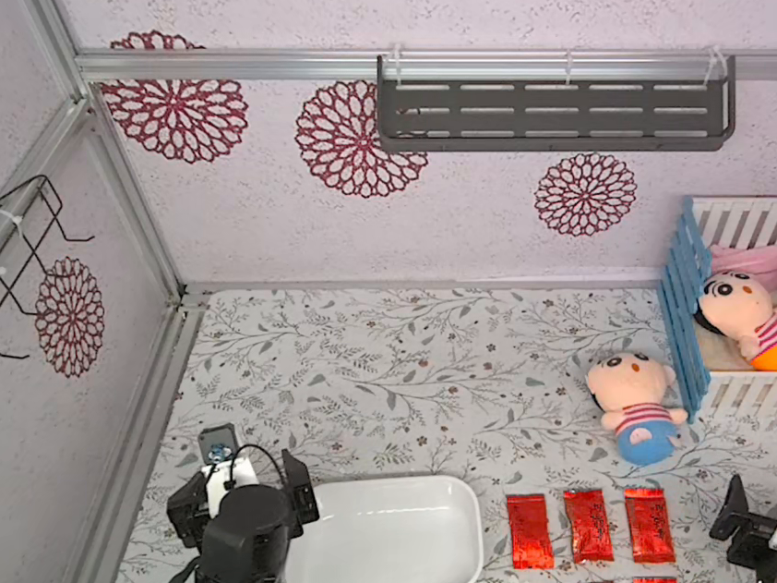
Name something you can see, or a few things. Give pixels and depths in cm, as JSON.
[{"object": "red tea bag one", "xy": [529, 528], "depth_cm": 93.8}, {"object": "red tea bag two", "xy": [587, 512], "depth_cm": 93.7}, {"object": "pink blanket", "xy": [773, 264], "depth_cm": 111.9}, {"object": "plush doll orange pants", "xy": [738, 304], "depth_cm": 102.4}, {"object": "blue white toy crib", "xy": [773, 309], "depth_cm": 104.6}]
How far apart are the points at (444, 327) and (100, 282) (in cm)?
54.2
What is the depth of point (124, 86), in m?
0.99
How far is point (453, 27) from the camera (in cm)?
93.3
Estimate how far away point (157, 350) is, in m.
1.22
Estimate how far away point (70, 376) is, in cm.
97.8
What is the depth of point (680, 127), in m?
0.96
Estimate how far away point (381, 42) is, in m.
0.94
